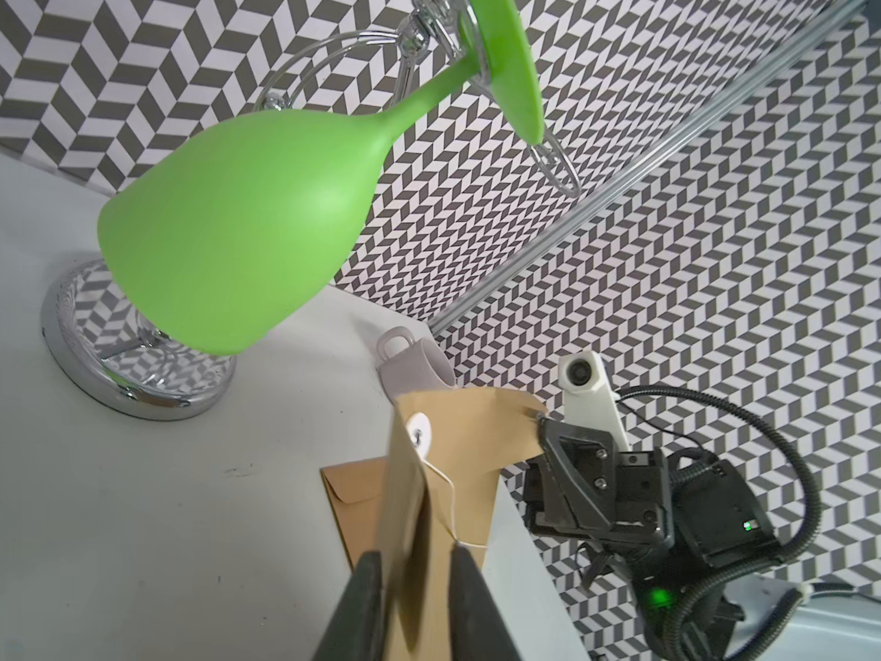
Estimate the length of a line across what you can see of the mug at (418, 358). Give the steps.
Actual size: about 11.8 cm
Edge pixels: (377, 367), (444, 353)
Size in pixels = sqrt((444 - 377)^2 + (367 - 353)^2) = 68 px
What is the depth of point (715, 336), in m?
0.711
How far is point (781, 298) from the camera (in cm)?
67.1
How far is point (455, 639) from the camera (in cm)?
6.8
